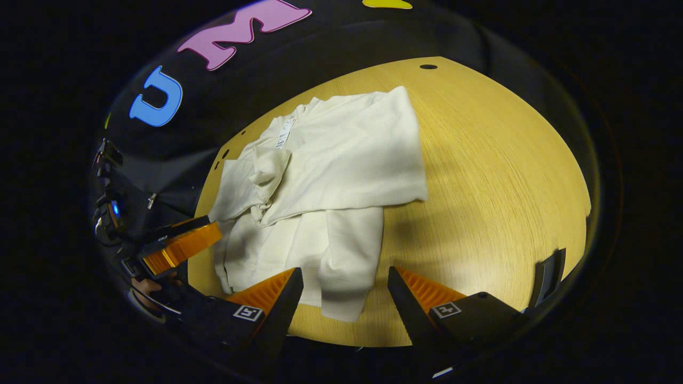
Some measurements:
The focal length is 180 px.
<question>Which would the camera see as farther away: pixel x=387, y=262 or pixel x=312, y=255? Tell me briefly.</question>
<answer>Pixel x=312, y=255, I'd say.</answer>
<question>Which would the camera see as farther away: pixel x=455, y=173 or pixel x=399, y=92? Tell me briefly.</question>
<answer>Pixel x=399, y=92, I'd say.</answer>
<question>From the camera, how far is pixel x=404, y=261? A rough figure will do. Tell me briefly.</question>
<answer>157 millimeters.</answer>
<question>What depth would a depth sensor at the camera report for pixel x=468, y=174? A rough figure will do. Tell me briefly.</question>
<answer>About 162 millimeters from the camera.</answer>
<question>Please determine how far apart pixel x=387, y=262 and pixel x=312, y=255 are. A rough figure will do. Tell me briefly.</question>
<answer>About 87 millimeters apart.</answer>
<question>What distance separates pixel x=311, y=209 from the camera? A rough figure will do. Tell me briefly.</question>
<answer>212 millimeters or so.</answer>
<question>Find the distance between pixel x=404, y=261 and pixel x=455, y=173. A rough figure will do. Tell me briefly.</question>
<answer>Around 131 millimeters.</answer>
